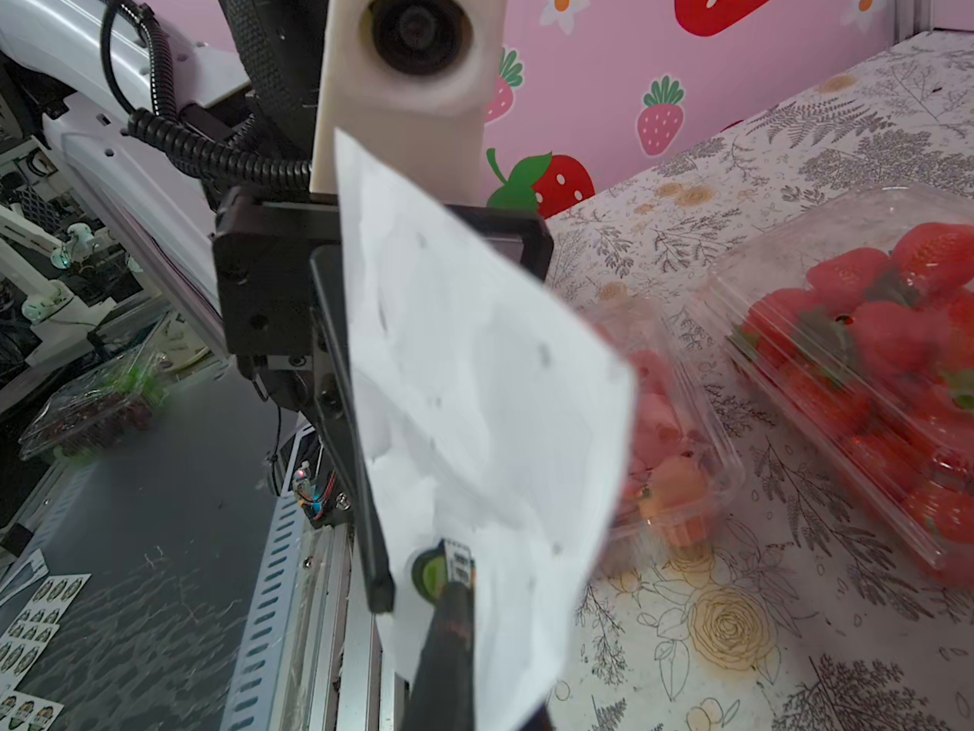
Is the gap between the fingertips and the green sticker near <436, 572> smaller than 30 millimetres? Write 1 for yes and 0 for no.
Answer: 1
